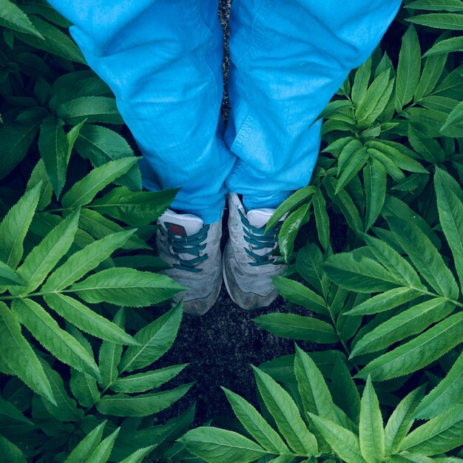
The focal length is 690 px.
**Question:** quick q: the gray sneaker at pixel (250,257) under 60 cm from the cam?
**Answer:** nope

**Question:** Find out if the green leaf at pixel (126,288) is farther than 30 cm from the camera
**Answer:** yep

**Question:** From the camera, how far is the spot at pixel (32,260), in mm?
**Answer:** around 841 mm

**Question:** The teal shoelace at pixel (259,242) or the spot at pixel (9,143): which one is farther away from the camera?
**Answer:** the teal shoelace at pixel (259,242)

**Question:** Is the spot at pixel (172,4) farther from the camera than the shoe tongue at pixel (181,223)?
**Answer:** nope

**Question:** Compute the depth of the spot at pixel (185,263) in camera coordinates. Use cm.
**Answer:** around 118.3 cm

